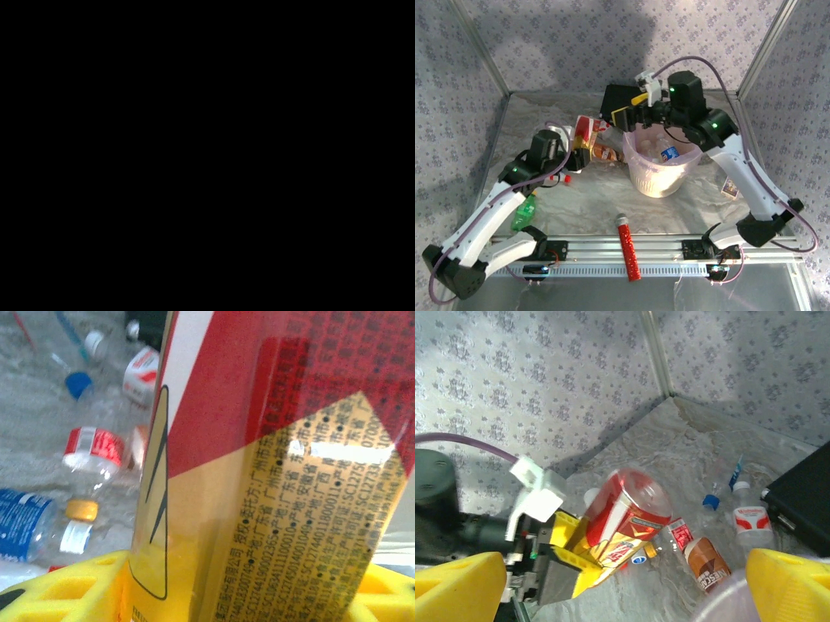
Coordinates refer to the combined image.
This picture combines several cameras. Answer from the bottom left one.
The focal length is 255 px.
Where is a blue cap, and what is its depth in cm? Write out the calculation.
Location: (78, 383)
Edge pixels: (69, 390), (89, 376)
Apparent size = sqrt((89 - 69)**2 + (390 - 376)**2) = 24 px
Actual size ~ 3.0 cm
Distance from the camera = focal length * actual size / apparent size = 255 * 3.0 / 24 = 31.9 cm
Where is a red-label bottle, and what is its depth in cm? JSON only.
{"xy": [94, 446], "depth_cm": 26.8}
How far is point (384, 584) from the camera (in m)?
0.065
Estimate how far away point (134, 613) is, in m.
0.066
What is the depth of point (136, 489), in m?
0.328
